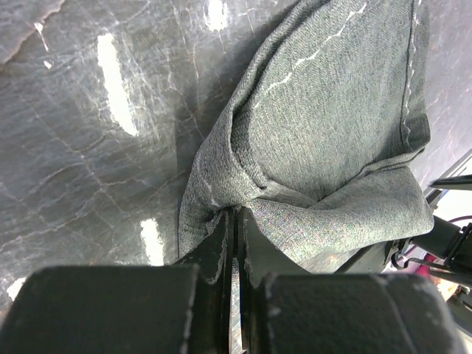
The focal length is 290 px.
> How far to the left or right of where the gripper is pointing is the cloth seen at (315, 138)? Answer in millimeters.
Roughly 51mm right for the cloth seen at (315, 138).
